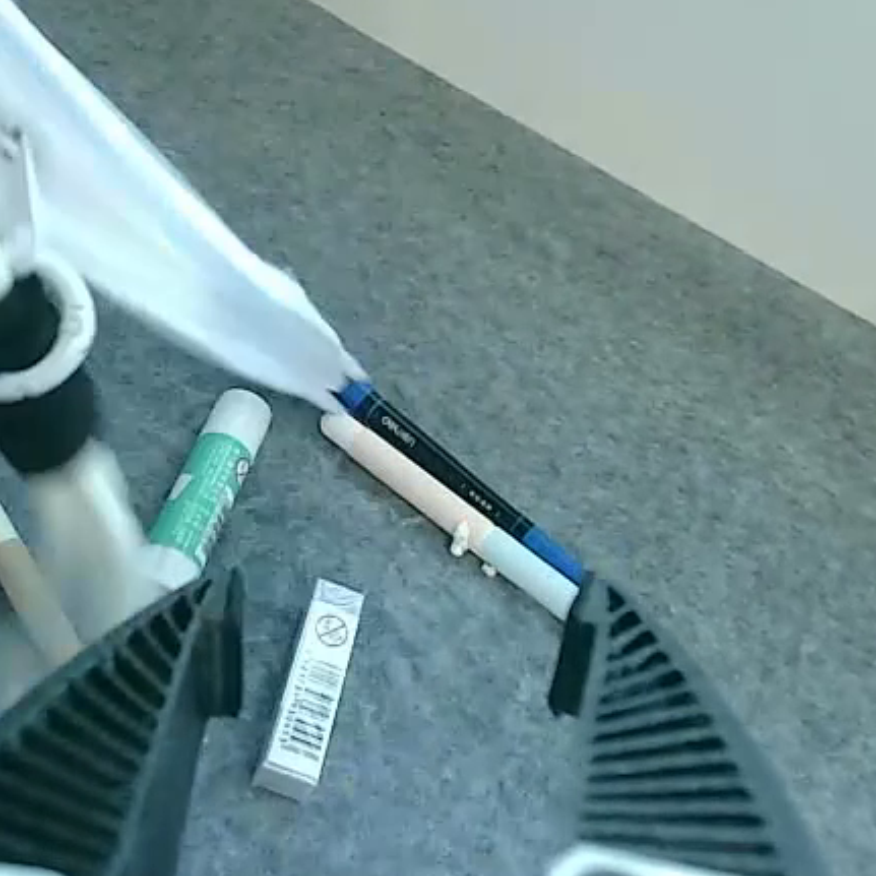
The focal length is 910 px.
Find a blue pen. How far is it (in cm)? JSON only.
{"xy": [362, 401], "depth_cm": 33.0}
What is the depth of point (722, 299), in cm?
44.4
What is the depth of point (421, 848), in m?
0.24
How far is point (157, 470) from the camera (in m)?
0.30
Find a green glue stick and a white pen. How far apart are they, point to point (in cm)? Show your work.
Green glue stick: pixel (181, 537), depth: about 26.9 cm
White pen: pixel (472, 533), depth: about 30.8 cm
Gap in the image plane: about 9.2 cm
Depth gap = 30.8 - 26.9 = 3.9 cm
Straight-line distance = sqrt(gap in the image plane^2 + depth gap^2) = sqrt(9.2^2 + 3.9^2) = 10.0 cm
